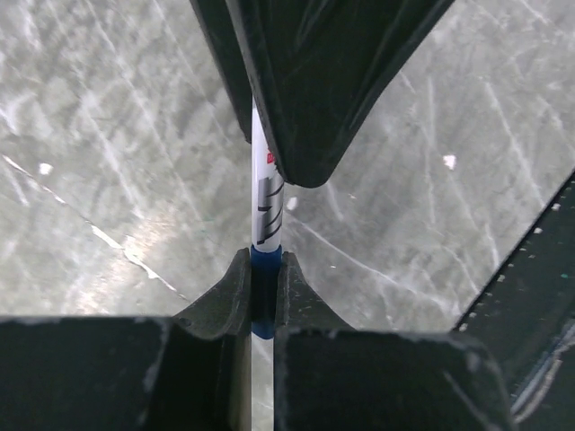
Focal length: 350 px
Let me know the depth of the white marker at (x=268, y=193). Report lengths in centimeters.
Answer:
10.8 cm
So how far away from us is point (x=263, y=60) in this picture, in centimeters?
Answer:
7.9 cm
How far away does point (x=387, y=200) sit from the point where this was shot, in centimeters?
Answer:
22.1 cm
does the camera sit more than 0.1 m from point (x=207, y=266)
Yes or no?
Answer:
yes
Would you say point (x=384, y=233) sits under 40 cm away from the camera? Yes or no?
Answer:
yes
